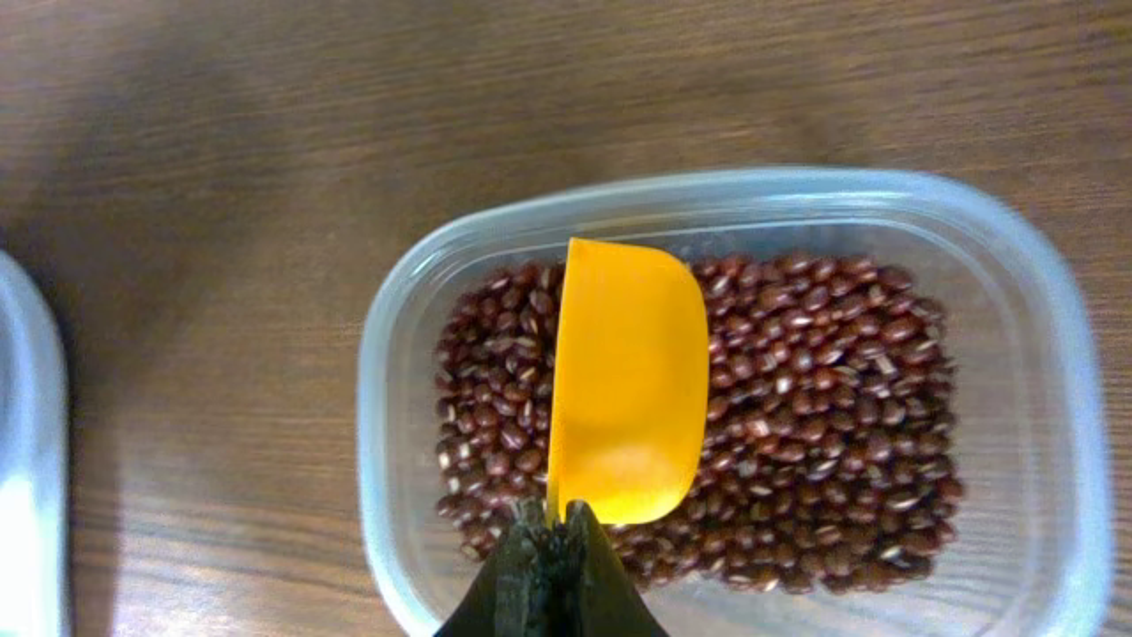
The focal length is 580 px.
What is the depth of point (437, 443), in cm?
16.4
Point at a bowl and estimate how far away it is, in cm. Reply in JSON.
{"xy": [1009, 273], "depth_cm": 11.5}
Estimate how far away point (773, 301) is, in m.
0.155
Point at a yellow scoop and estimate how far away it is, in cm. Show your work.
Location: (630, 356)
Opposite edges: (617, 522), (643, 249)
Size in the image = sqrt((643 - 617)^2 + (522 - 249)^2) = 274 px
Actual size ≈ 5.7 cm
Distance from the camera = focal length * actual size / size in the image = 580 * 5.7 / 274 = 12.1 cm
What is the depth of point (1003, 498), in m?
0.171
